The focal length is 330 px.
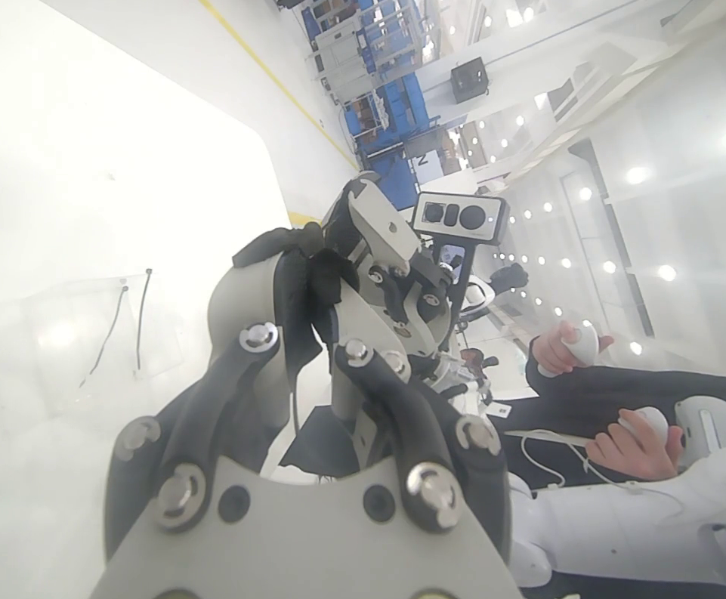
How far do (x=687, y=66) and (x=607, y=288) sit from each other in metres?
3.216

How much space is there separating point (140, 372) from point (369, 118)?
593.8 cm

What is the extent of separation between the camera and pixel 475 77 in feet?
16.623

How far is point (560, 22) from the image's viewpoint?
4.861 m

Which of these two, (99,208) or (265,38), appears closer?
(99,208)

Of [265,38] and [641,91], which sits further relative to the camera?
[641,91]

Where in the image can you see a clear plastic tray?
(56, 350)

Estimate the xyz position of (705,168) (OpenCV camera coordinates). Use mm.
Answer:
(4386, -1783, 4934)

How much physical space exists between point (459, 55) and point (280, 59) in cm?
323.3

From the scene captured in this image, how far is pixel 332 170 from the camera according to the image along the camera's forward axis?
13.634 ft

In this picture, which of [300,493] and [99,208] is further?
[99,208]

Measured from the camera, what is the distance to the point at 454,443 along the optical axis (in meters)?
0.080

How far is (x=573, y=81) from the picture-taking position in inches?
212.31

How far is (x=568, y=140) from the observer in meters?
6.032

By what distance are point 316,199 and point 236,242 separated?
9.456 feet

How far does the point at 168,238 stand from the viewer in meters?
0.376

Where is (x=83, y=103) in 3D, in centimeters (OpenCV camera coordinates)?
(-29.4, -20.6, 29.3)

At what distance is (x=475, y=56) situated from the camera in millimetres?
5035
